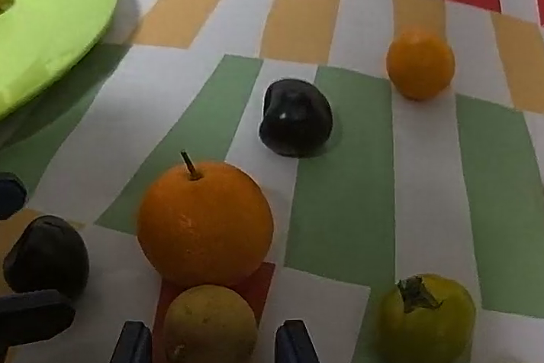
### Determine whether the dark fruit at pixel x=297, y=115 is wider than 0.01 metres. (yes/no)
Yes

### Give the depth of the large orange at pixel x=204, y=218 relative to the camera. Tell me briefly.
Depth: 0.125 metres.

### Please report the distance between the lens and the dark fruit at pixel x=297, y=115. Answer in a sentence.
Its depth is about 0.166 metres.

